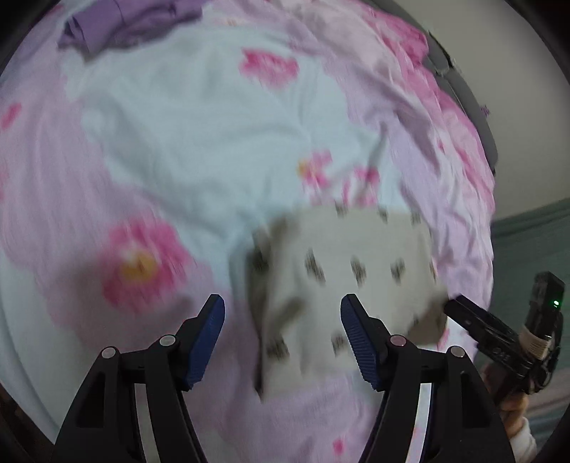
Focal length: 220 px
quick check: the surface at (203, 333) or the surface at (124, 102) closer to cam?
The surface at (203, 333), I think.
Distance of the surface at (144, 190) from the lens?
14.2 cm.
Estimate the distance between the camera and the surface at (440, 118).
Estimated at 42.0 cm.
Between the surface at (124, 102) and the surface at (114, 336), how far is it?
Roughly 19.0 cm in a straight line.
